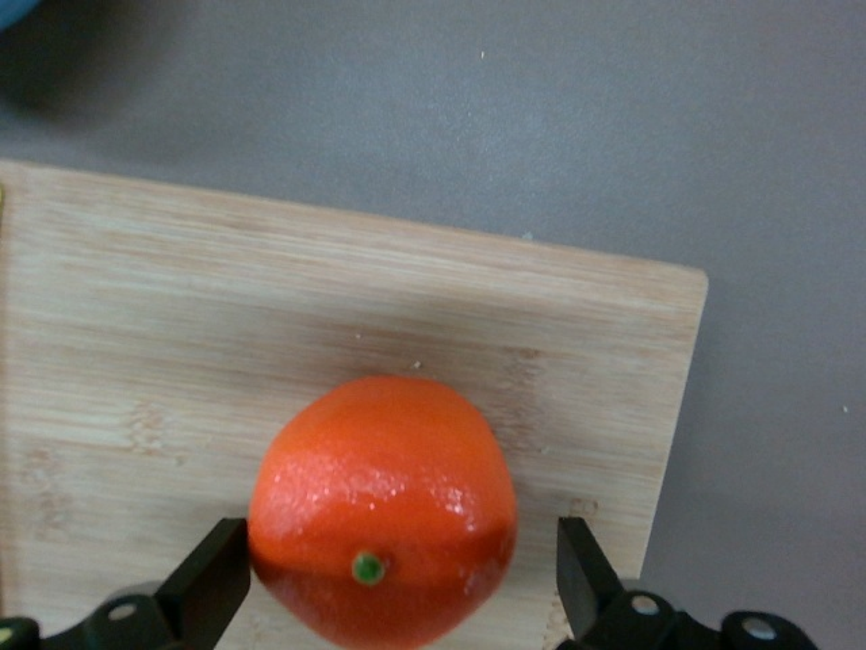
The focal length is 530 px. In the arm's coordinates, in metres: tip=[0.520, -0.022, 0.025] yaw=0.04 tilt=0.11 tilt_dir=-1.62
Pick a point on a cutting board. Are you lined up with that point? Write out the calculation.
Cutting board: pixel (179, 317)
Where the gripper would land: (404, 529)
Error right in the picture ≈ -0.073 m
Error up in the picture ≈ 0.066 m
Picture right, in the arm's axes = (cos(yaw), sin(yaw)) = (cos(0.04), sin(0.04)) = (0.999, 0.040)
Picture up, in the arm's axes = (-sin(yaw), cos(yaw)) = (-0.040, 0.999)
Move = error right × picture right + error up × picture up = -0.073 × (0.999, 0.040) + 0.066 × (-0.040, 0.999) = (-0.076, 0.063) m
Target = tip + move = (0.520, -0.022) + (-0.076, 0.063) = (0.444, 0.041) m
Length of the move = √((-0.076)² + 0.063²) = 0.099 m
Lined up (within 0.02 m)? 0.099 ≥ 0.02, so no
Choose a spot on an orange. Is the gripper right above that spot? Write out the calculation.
Orange: pixel (383, 508)
Where the gripper would land: (404, 529)
Error right in the picture ≈ -0.001 m
Error up in the picture ≈ 0.028 m
Picture right, in the arm's axes = (cos(yaw), sin(yaw)) = (cos(0.04), sin(0.04)) = (0.999, 0.040)
Picture up, in the arm's axes = (-sin(yaw), cos(yaw)) = (-0.040, 0.999)
Move = error right × picture right + error up × picture up = -0.001 × (0.999, 0.040) + 0.028 × (-0.040, 0.999) = (-0.002, 0.028) m
Target = tip + move = (0.520, -0.022) + (-0.002, 0.028) = (0.518, 0.006) m
Length of the move = √((-0.002)² + 0.028²) = 0.028 m
Lined up (within 0.02 m)? 0.028 ≥ 0.02, so no
